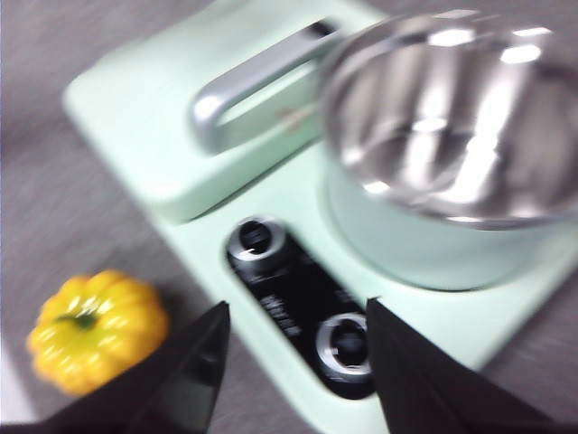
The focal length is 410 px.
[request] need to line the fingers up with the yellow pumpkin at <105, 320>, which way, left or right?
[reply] My answer: left.
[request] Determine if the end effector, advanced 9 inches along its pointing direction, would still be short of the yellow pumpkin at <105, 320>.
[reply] no
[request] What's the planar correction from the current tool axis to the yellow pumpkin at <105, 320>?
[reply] The gripper should go 4.8 inches to the left and 3.4 inches down.
